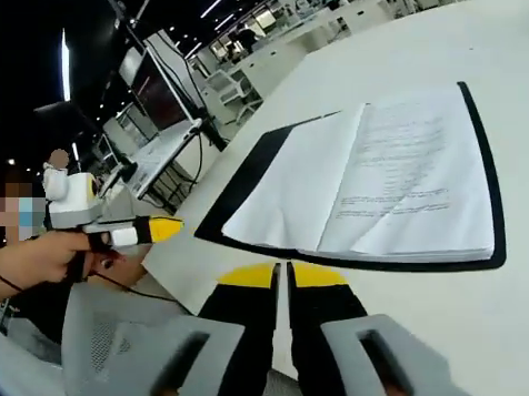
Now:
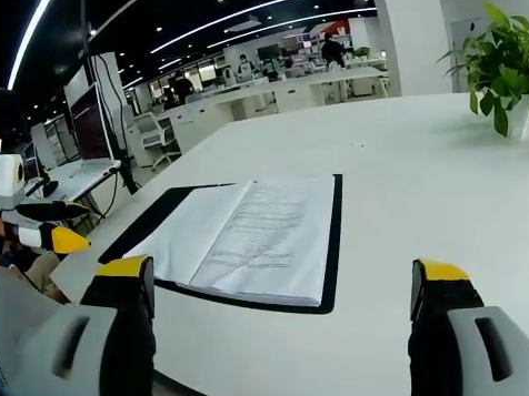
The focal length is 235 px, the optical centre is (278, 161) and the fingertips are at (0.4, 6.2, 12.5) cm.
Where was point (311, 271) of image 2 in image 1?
[478, 208]
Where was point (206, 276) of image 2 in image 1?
[339, 236]
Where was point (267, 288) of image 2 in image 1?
[428, 242]
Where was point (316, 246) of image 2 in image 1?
[474, 173]
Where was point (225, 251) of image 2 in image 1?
[358, 196]
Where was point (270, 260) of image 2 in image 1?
[422, 200]
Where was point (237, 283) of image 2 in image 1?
[385, 240]
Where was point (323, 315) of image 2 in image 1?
[498, 270]
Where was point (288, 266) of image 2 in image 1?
[448, 206]
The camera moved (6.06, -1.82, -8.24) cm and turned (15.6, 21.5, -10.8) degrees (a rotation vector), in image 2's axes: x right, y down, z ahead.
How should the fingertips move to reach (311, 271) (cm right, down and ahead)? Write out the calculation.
Same point in image 1: (478, 208)
Lens distortion: too large to triangulate
Depth by eye ≈ 26.5 cm
Right of the camera ≈ 4.0 cm
Down from the camera ≈ 13.6 cm
Offset = (right, down, depth) − fingertips = (4.0, 13.6, 26.5) − (0.4, 6.2, 12.5) = (3.6, 7.4, 14.0) cm
Between the fingers? no
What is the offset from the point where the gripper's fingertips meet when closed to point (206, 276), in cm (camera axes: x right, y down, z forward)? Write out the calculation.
Same point in image 1: (339, 236)
Lens distortion: too large to triangulate
Depth by eye ≈ 29.3 cm
Right of the camera ≈ -10.3 cm
Down from the camera ≈ 16.3 cm
Offset = (right, down, depth) − fingertips = (-10.3, 16.3, 29.3) − (0.4, 6.2, 12.5) = (-10.7, 10.1, 16.8) cm
Between the fingers? no
